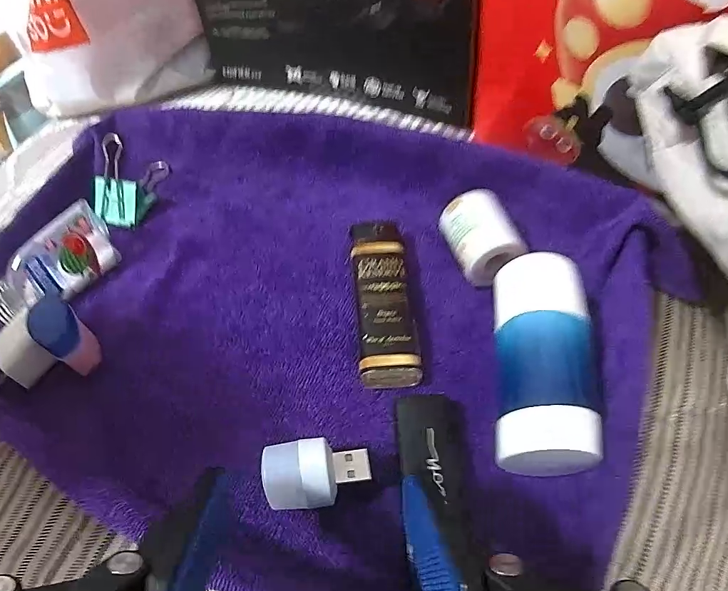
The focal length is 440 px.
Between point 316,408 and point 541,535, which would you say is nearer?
point 541,535

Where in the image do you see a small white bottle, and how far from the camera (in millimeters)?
(475,229), 177 millimeters

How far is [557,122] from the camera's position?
209mm

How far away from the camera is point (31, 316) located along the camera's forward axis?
0.155 meters

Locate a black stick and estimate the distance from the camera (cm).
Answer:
[433,446], 14.0 cm

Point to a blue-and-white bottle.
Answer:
(543, 353)

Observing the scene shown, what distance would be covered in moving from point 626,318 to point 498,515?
3.47 inches

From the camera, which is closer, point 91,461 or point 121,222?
point 91,461

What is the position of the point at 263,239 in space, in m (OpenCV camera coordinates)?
(-0.049, -0.028, 0.213)

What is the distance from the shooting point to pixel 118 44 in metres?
0.268

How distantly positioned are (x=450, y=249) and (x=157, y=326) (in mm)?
141

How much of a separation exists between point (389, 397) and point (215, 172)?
0.564 feet

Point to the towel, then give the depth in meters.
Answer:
[237, 311], 0.188 meters

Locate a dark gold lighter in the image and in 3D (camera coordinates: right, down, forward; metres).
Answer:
(386, 304), at (0.009, 0.003, 0.175)

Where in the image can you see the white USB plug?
[308, 471]

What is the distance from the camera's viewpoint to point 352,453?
138 millimetres

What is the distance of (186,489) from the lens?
142 mm

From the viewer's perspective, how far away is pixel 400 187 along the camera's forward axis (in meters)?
0.219

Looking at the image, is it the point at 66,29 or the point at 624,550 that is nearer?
the point at 624,550

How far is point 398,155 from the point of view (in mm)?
213

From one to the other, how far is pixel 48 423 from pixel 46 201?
0.147m

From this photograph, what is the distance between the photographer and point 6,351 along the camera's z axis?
0.511ft

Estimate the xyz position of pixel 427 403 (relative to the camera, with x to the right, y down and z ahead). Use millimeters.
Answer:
(23, 37, 150)
